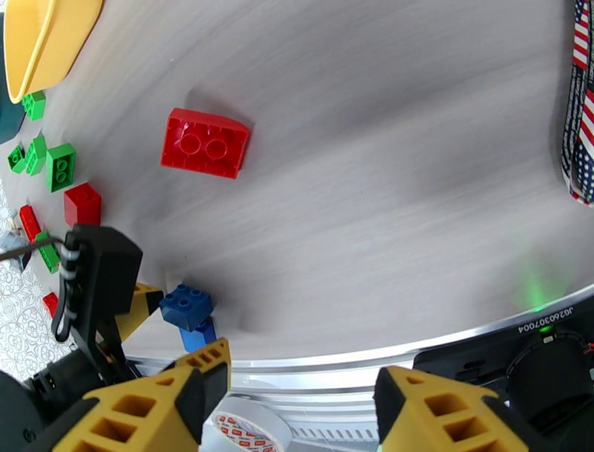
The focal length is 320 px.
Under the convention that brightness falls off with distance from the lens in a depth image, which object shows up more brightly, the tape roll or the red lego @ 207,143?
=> the red lego
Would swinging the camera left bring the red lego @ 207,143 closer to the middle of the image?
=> yes
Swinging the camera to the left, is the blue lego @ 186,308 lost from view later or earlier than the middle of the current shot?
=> later
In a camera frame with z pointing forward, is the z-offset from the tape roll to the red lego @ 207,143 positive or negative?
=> negative
